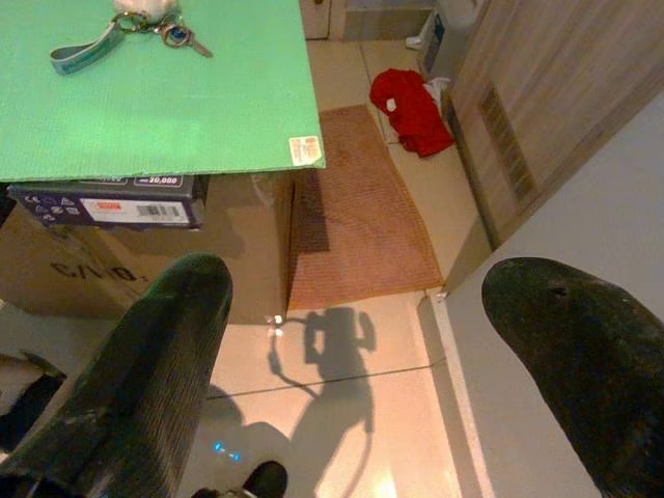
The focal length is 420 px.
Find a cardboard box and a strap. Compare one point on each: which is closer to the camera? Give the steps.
Cardboard box: pixel (58, 270), depth ≈ 58.4 cm
Strap: pixel (67, 59), depth ≈ 34.5 cm
Compare the depths: 34.5 < 58.4
Closer: strap
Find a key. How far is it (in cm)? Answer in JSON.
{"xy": [176, 35], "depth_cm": 37.9}
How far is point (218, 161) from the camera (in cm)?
32.6
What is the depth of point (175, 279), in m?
0.084
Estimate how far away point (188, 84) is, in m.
0.359
